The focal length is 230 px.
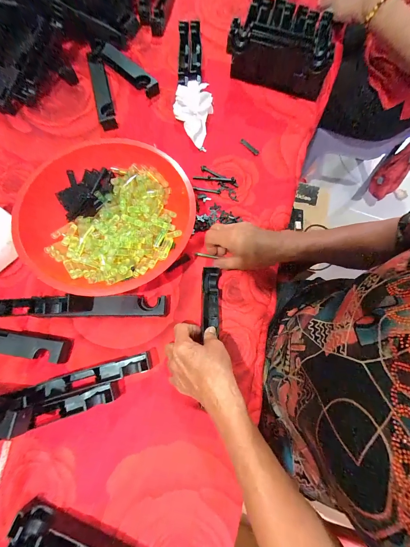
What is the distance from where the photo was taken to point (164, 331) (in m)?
0.35

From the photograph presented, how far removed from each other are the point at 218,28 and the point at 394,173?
736 mm

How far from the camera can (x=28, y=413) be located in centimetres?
28.2

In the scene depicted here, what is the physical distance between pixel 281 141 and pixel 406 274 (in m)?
0.40

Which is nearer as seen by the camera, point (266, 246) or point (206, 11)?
point (266, 246)

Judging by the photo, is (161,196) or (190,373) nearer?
(190,373)

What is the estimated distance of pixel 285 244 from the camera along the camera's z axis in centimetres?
32.9

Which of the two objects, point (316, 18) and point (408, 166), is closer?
point (316, 18)

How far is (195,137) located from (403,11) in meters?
0.53

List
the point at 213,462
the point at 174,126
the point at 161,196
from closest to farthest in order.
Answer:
the point at 213,462 → the point at 161,196 → the point at 174,126

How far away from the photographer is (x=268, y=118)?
0.50 metres

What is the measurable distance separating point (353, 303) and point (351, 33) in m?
0.66

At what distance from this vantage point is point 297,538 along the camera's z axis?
20.3cm

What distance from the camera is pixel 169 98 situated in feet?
1.62

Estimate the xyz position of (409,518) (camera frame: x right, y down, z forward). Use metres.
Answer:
(0.120, 0.144, 0.137)

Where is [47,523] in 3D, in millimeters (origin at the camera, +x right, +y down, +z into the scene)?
(-184, 292, 272)

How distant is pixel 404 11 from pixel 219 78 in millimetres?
409

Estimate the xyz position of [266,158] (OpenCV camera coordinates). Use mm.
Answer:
(126, -233, 473)

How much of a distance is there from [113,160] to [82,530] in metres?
0.51

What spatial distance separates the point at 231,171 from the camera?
17.44 inches

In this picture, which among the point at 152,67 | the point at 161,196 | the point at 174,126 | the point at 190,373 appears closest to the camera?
the point at 190,373

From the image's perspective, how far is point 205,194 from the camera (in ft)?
1.41

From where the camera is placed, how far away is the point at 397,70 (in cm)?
57.8
